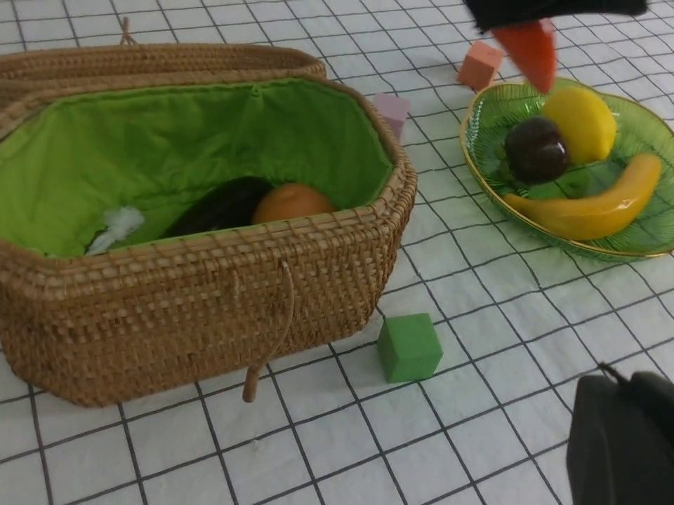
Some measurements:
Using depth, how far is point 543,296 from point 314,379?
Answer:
21.6 centimeters
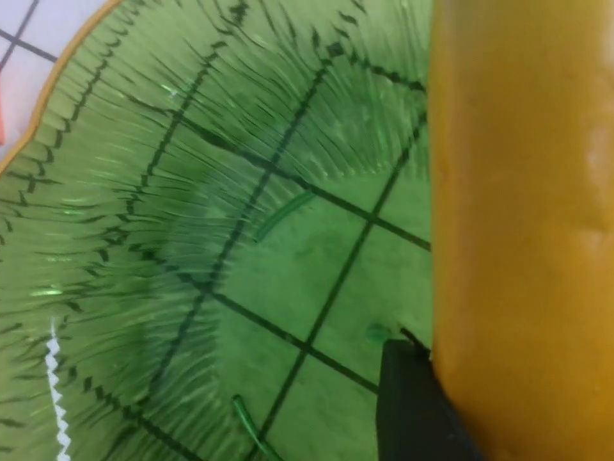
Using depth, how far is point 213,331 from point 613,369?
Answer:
15.5 centimeters
